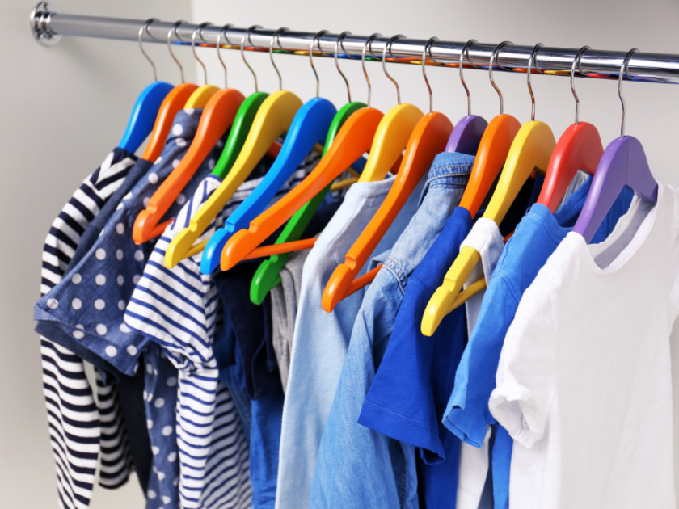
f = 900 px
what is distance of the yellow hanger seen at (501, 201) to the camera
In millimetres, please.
689
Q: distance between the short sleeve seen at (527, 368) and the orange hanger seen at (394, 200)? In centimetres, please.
18
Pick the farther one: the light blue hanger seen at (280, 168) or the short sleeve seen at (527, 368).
light blue hanger
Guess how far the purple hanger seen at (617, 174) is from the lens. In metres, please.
0.70
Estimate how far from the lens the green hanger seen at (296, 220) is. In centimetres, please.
80
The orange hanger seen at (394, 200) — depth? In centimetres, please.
74
